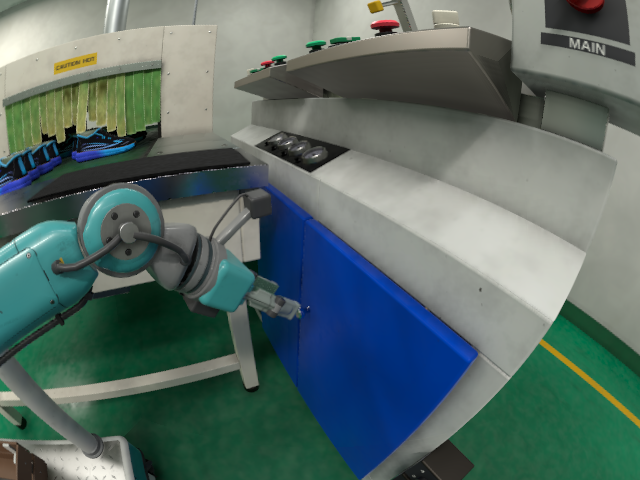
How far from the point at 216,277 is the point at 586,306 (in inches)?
80.59

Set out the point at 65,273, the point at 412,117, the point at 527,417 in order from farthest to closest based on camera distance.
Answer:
1. the point at 527,417
2. the point at 412,117
3. the point at 65,273

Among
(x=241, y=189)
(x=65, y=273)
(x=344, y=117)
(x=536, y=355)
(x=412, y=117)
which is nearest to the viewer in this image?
(x=65, y=273)

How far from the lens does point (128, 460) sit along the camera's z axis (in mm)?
351

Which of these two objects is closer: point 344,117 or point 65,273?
point 65,273

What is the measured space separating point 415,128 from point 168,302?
4.372 feet

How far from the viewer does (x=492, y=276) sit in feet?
0.693

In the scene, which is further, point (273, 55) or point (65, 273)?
point (273, 55)

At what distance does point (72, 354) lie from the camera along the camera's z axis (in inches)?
29.34

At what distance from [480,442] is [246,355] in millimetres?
899

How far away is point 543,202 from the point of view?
0.215 meters

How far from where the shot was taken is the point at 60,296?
4.85 inches

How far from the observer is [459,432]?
0.686 m

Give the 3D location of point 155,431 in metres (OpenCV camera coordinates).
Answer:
(-0.558, 0.649, 0.605)

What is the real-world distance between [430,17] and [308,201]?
7.787 feet

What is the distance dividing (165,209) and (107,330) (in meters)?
1.050

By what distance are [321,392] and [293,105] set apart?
2.499 ft

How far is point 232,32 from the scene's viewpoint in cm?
261.3

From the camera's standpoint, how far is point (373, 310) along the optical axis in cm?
34.2

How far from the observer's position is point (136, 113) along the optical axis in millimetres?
762

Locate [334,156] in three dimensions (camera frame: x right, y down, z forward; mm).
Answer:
(28, -161, 493)

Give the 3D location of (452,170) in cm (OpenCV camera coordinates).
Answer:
(17.9, -9.4, 31.8)

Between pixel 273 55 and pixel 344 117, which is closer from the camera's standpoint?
pixel 344 117
